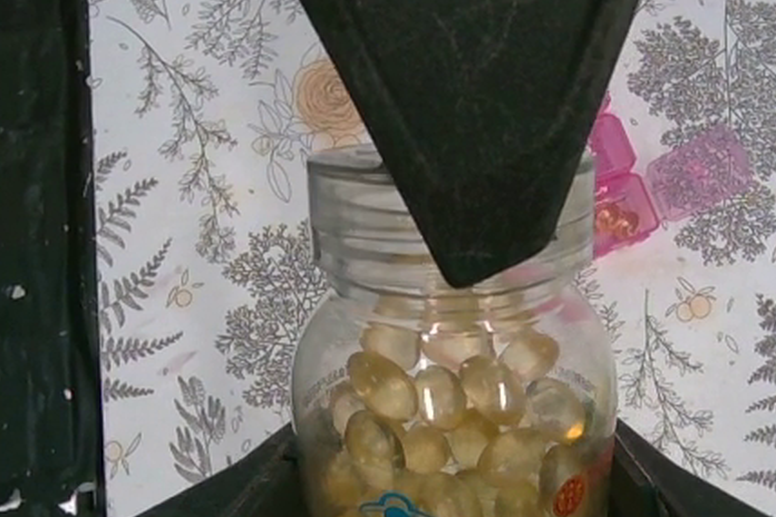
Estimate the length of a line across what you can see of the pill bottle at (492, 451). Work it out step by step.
True span ≈ 4.6 cm
Endpoints: (300, 451), (611, 451)
Span in pixels = 611 - 300 = 311 px
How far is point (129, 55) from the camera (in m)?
0.330
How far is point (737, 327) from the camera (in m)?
0.321
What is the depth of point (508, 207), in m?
0.076
